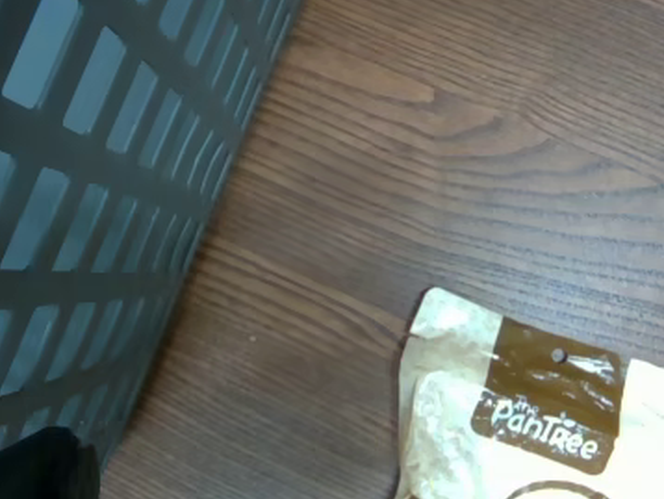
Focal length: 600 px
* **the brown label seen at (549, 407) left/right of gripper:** Right
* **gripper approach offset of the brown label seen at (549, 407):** 0.17 m
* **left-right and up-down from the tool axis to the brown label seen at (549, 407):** 0.09 m right, then 0.13 m down
